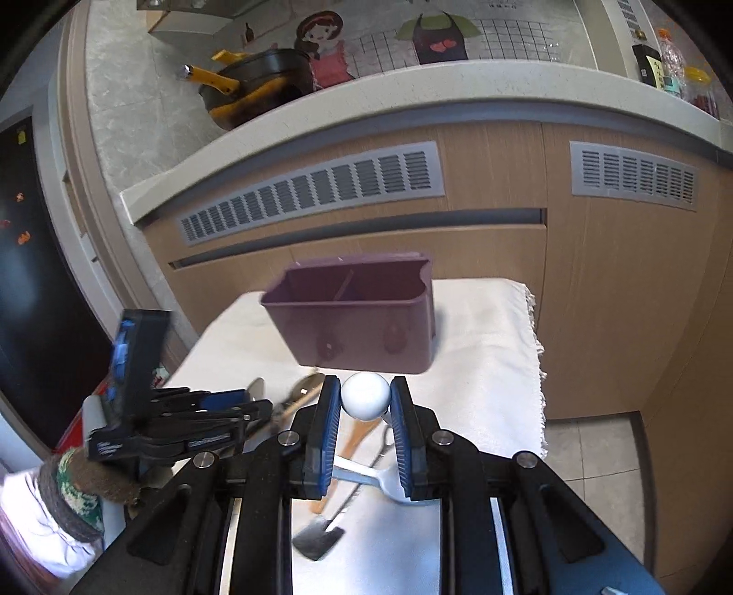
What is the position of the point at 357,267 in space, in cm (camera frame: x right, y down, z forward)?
(-0.9, -5.1, 33.3)

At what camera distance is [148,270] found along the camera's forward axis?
24.98 inches

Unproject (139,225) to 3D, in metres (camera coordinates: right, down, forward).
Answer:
(-0.642, -0.242, 0.586)

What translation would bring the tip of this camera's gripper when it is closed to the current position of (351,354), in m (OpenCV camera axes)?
(-0.017, 0.014, 0.191)

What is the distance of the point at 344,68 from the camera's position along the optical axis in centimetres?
67.7

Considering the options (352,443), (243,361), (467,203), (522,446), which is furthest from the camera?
(243,361)

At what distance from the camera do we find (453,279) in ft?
1.452

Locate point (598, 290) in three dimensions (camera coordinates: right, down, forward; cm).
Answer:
(40.1, -3.5, 36.2)

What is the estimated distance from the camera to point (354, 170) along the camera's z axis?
383 mm

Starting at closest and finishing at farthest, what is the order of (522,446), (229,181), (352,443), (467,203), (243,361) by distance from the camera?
(522,446)
(352,443)
(467,203)
(243,361)
(229,181)

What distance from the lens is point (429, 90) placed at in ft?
0.866

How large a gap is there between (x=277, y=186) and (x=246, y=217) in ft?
0.333

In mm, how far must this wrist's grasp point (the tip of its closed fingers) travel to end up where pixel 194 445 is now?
123

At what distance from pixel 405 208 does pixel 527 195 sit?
184 millimetres

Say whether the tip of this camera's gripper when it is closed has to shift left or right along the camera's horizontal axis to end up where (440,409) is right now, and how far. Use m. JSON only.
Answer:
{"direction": "right", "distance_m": 0.074}

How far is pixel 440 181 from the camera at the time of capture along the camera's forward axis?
358 mm

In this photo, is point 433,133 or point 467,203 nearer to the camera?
point 433,133

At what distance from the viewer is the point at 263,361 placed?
1.282 feet

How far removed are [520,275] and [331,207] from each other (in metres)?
0.322

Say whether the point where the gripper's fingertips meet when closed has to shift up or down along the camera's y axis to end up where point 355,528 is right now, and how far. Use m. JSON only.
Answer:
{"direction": "down", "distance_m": 0.145}

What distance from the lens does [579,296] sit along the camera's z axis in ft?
1.255

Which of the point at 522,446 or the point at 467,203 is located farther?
the point at 467,203

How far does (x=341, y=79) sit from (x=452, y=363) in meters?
0.938

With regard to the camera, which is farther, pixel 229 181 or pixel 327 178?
pixel 229 181

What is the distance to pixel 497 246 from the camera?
38.9 centimetres

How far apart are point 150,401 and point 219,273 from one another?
53.2 cm

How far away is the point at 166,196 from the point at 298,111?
1.244 feet
